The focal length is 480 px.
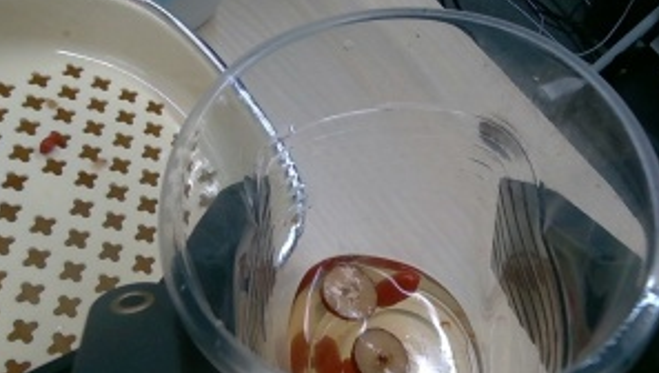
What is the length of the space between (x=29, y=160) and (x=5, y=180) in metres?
0.010

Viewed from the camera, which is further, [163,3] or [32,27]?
[163,3]

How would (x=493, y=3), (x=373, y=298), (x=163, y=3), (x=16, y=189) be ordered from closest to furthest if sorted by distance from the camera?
(x=373, y=298) → (x=16, y=189) → (x=163, y=3) → (x=493, y=3)

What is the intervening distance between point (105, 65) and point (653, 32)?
45.40 inches

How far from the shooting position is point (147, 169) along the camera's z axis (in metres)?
0.181

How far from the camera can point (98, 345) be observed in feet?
0.201

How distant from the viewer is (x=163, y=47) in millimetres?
193

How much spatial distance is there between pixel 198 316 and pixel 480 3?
2.039m

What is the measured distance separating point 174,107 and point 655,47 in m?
1.306

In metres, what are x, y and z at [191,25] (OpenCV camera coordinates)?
(-0.102, -0.120, 0.359)

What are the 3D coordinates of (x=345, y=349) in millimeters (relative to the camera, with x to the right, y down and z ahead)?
(4, 40, 120)

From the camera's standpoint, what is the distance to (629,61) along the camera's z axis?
1084 millimetres

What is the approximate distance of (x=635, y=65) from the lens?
1144 mm

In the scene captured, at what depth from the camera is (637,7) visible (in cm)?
183.8

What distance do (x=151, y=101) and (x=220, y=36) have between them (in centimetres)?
19.6

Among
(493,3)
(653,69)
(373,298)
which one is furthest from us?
(493,3)

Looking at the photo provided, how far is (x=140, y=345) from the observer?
0.202ft

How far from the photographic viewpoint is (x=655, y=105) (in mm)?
1087

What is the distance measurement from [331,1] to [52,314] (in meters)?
0.387

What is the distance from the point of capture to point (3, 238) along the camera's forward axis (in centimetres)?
15.1

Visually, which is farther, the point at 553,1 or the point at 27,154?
the point at 553,1

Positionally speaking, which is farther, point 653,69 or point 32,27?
point 653,69

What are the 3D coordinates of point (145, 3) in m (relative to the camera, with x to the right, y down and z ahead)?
(-0.072, -0.072, 0.190)
